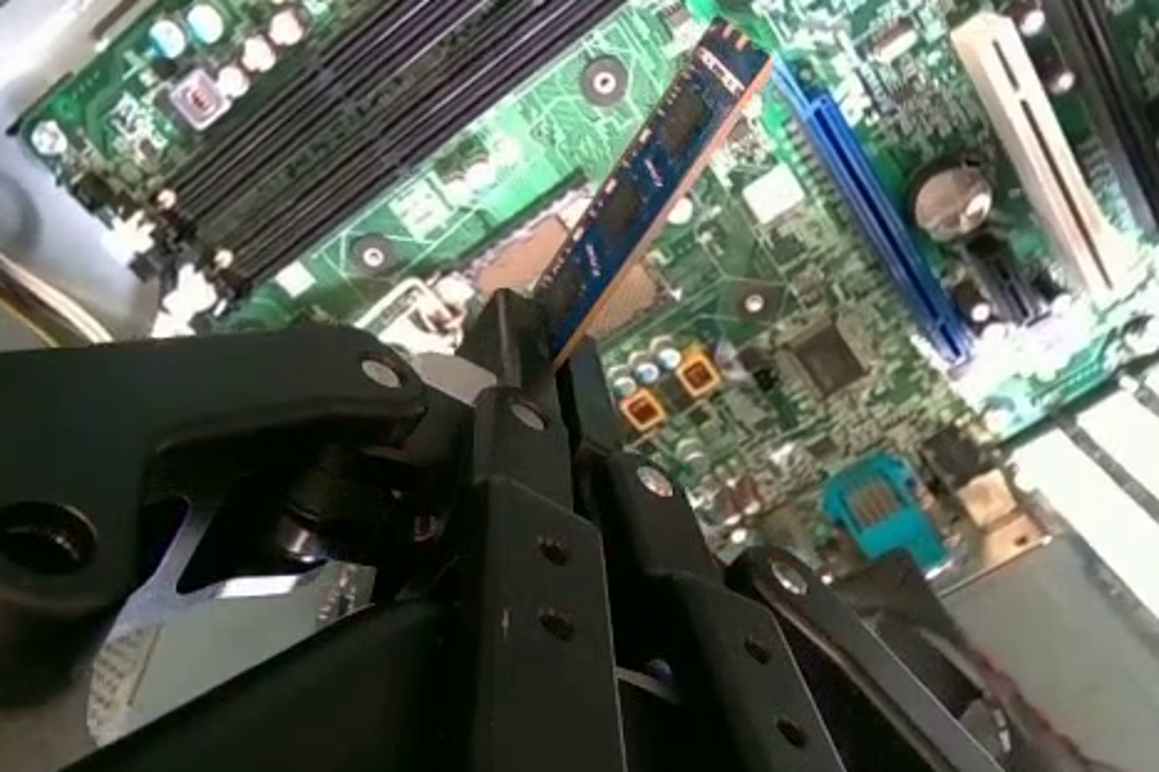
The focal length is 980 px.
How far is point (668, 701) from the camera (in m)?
0.089
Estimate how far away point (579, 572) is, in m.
0.090
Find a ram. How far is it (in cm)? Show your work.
Pixel: (656, 165)
Endpoints: (549, 321), (744, 42)
Apparent size = √((744 - 549)² + (321 - 42)²) = 340 px
Physical size ≈ 4.9 cm
Distance = focal length × physical size / apparent size = 980 × 4.9 / 340 = 14.1 cm
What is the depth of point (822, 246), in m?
0.267
